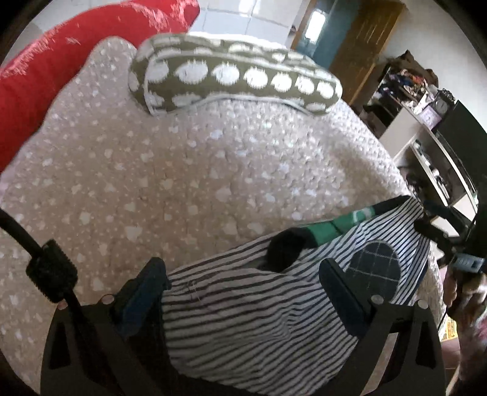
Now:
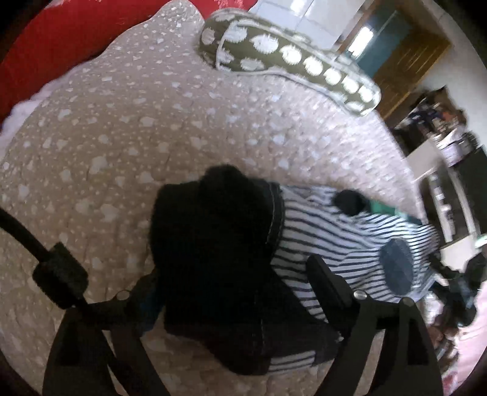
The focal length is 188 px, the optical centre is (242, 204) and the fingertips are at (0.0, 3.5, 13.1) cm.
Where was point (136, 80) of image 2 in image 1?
[74, 157]
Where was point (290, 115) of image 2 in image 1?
[236, 152]
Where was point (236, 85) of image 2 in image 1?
[172, 131]
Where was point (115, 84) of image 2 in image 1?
[55, 168]
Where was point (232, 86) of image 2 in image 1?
[167, 135]
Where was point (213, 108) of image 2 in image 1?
[146, 178]
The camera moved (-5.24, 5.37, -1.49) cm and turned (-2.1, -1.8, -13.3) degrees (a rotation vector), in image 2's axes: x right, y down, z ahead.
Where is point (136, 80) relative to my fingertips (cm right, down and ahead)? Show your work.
Same point in image 1: (74, 157)
Lens distortion: too large to triangulate
Estimated depth ~ 18.4 cm
Right of the camera ~ -14.4 cm
Down from the camera ~ -17.0 cm
Offset = (right, down, depth) - fingertips = (-14.4, -17.0, 18.4) - (0.0, 3.5, 13.1) = (-14.4, -20.5, 5.3) cm
Between the fingers? no
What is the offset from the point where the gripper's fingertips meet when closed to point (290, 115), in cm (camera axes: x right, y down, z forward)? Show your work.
Same point in image 1: (236, 152)
Lens distortion: too large to triangulate
Estimated depth ~ 23.7 cm
Right of the camera ~ 6.8 cm
Down from the camera ~ -12.5 cm
Offset = (right, down, depth) - fingertips = (6.8, -12.5, 23.7) - (0.0, 3.5, 13.1) = (6.8, -16.0, 10.6) cm
Between the fingers? no
